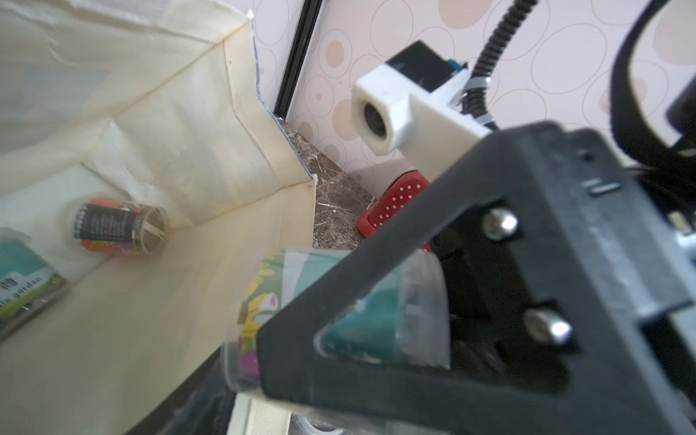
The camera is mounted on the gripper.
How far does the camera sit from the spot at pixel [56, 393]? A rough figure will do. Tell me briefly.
About 210 millimeters from the camera.
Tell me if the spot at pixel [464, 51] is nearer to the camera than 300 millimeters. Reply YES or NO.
NO
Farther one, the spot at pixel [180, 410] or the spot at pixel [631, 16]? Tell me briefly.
The spot at pixel [631, 16] is farther.
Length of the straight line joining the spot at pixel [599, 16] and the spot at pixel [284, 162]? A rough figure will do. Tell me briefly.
Straight line: 595 millimeters.
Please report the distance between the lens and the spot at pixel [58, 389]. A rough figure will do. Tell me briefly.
Depth: 212 millimeters.
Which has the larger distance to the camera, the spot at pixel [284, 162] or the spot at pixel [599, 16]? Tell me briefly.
Probably the spot at pixel [599, 16].
